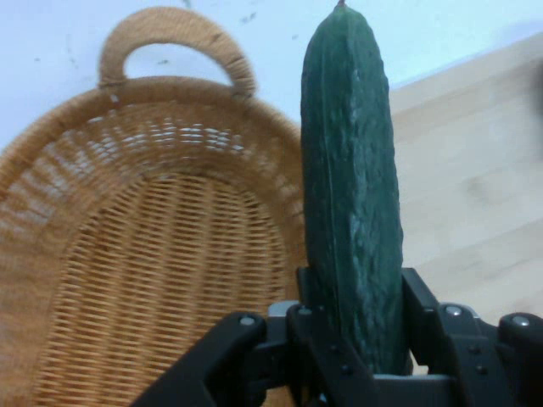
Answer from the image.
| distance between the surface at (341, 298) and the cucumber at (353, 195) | 3.1 cm |
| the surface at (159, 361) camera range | 37.9 cm |
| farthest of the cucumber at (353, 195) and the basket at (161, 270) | the basket |
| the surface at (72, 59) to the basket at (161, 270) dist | 21.1 cm |
